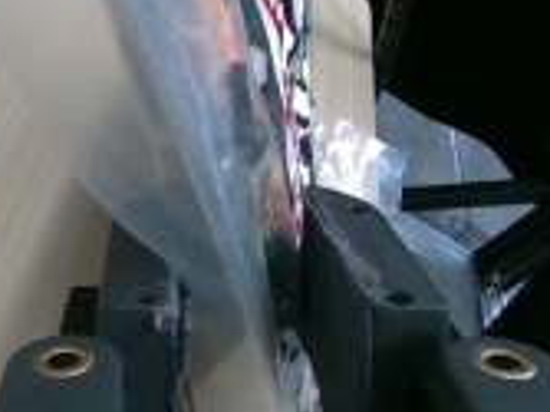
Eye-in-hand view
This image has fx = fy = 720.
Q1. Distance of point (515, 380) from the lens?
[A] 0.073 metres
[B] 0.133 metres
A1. A

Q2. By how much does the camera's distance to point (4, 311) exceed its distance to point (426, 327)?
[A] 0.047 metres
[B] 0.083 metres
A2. B

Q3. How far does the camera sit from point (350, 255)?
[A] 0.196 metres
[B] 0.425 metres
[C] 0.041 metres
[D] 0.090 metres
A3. D

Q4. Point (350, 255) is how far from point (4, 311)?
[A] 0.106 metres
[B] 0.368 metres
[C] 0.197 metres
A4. A

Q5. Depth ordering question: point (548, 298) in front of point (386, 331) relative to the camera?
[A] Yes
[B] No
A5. B

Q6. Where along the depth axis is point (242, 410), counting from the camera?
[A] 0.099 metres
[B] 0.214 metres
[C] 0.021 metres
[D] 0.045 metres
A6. A

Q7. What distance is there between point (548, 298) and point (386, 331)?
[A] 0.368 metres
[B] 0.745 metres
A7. A

